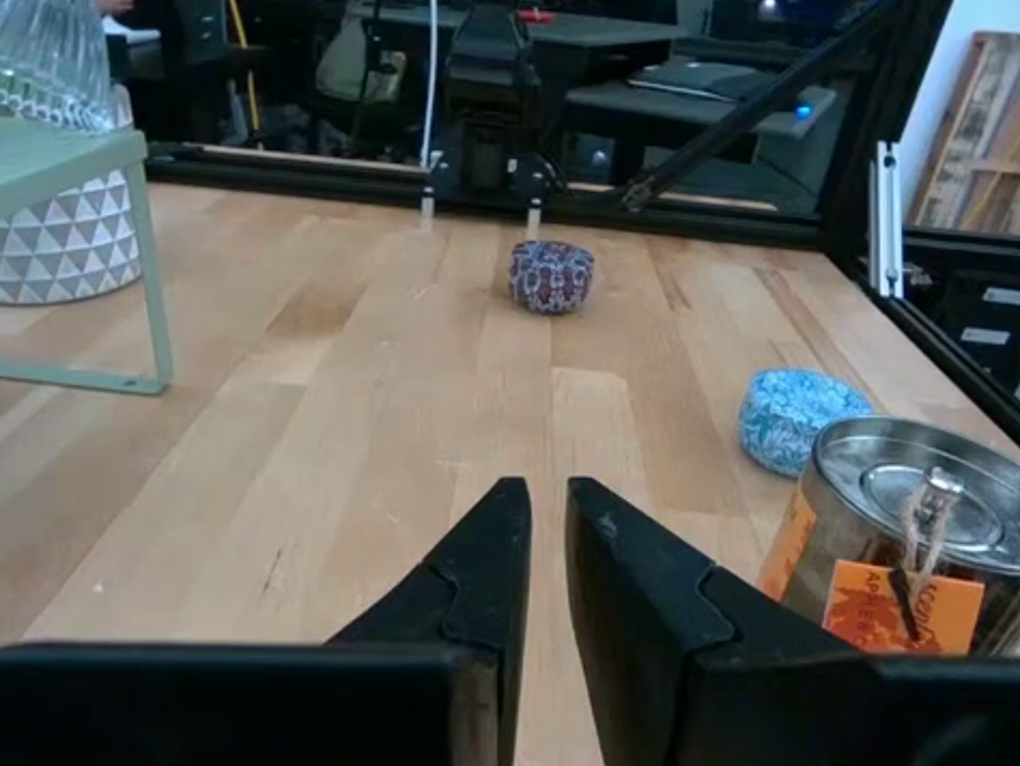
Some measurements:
A grasp on the small purple patterned holder at pixel x=549, y=263 requires a jaw opening of about 6.0 centimeters.
Of the white patterned pot at pixel x=48, y=257 and the wooden pallet at pixel x=975, y=171, the one sitting further away is the wooden pallet.
The 3D distance between the wooden pallet at pixel x=975, y=171 and the small purple patterned holder at pixel x=549, y=263 comes to 391.6 centimeters.
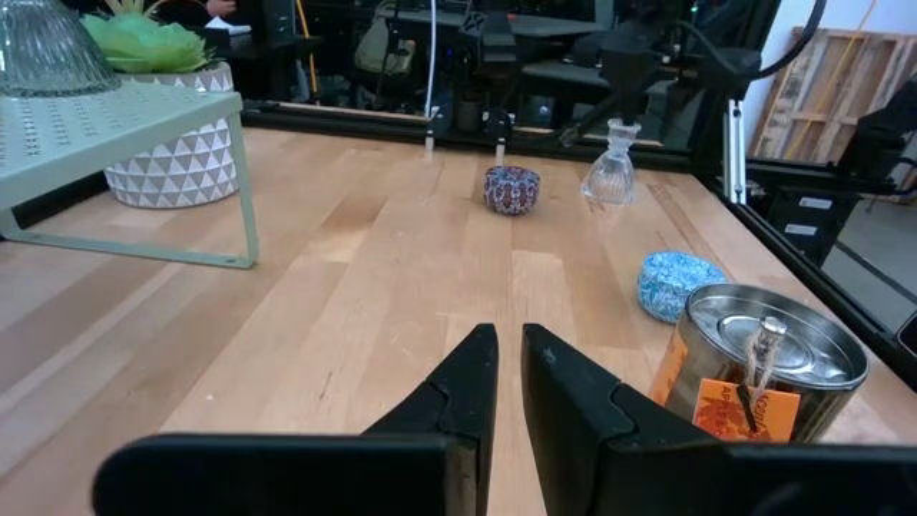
Of the white patterned pot at pixel x=176, y=177 and the wooden pallet at pixel x=823, y=95, the one sitting further away is the wooden pallet.
The 3D distance between the white patterned pot at pixel x=176, y=177 and the wooden pallet at pixel x=823, y=95 comes to 426.1 centimeters.
